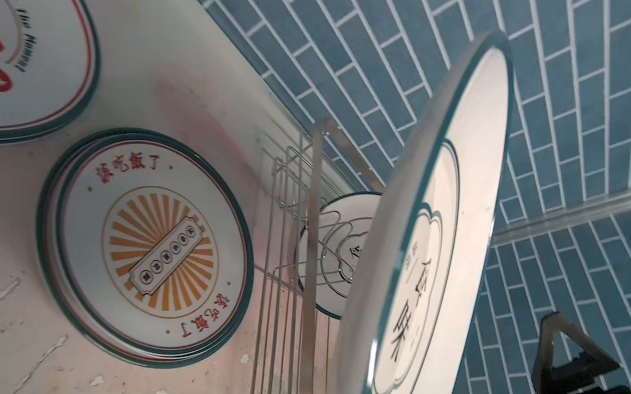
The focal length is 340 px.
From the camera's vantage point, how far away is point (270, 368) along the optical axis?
35.4 centimetres

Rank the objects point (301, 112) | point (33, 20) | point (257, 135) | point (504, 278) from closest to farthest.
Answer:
point (33, 20) → point (257, 135) → point (301, 112) → point (504, 278)

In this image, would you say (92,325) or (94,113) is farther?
(94,113)

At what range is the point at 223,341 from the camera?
0.317 m

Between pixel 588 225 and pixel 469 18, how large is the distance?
0.564m

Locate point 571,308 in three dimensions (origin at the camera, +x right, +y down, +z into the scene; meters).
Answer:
(0.552, 0.226, 0.705)

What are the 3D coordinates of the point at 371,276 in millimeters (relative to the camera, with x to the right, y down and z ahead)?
(11, 15, 66)

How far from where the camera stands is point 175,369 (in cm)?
29.4

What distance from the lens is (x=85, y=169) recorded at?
0.894 ft

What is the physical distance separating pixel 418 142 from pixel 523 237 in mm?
917

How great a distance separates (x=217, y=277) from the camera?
0.344 m

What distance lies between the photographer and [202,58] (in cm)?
46.7

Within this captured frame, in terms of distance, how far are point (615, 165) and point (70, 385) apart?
93.8 cm

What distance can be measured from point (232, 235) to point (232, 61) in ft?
0.878

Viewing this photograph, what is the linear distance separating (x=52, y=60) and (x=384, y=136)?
0.527 metres

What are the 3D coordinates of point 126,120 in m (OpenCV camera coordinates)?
(-0.183, -0.067, 0.344)

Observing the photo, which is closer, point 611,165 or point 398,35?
point 398,35

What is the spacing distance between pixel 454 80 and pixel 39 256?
268 millimetres

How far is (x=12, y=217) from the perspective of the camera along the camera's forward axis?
0.793ft

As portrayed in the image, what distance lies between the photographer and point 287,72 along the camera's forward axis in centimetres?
60.2

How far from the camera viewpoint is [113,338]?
0.240 m

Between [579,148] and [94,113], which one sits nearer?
[94,113]

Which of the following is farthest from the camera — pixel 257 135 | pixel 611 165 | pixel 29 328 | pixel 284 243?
pixel 611 165
